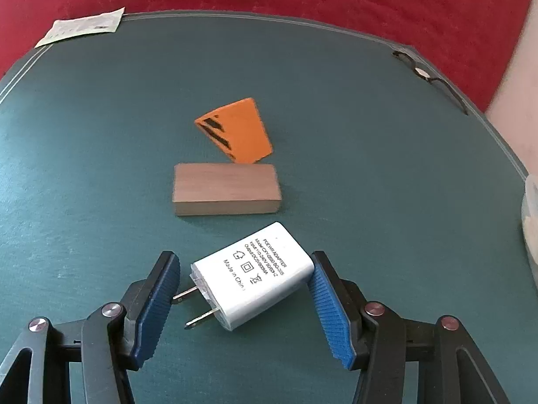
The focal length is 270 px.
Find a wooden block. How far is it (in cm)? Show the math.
Position in the image: (203, 188)
Edge pixels: (173, 189), (279, 189)
Apparent span = 279 − 173 = 106 px
Real span ≈ 5.9 cm
Depth = focal length × real span ÷ apparent span = 270 × 5.9 ÷ 106 = 15.0 cm
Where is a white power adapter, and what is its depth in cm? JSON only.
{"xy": [245, 278], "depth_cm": 9.9}
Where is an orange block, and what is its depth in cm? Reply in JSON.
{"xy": [235, 127], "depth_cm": 17.4}
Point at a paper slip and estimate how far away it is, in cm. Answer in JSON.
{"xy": [106, 21], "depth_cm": 34.1}
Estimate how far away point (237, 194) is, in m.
0.147
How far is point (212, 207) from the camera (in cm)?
14.5
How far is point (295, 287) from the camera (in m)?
0.103
